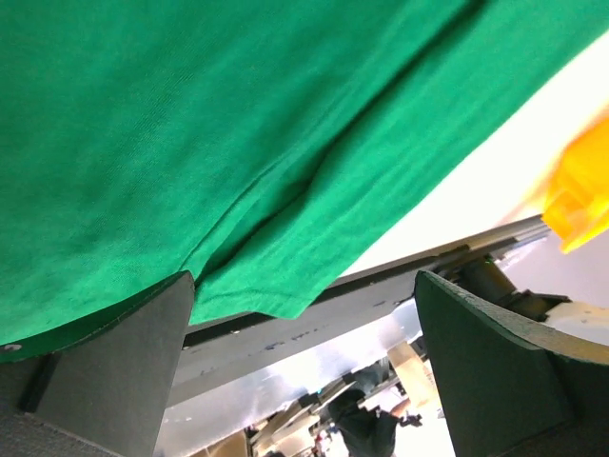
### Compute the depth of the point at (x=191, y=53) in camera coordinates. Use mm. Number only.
102

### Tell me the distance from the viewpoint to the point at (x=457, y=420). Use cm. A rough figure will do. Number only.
10

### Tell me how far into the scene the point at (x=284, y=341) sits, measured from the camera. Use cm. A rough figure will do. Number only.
38

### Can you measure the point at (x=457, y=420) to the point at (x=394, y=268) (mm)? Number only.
290

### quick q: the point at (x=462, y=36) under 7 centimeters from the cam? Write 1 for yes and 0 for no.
0

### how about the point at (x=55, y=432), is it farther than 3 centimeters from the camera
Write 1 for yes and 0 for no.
1

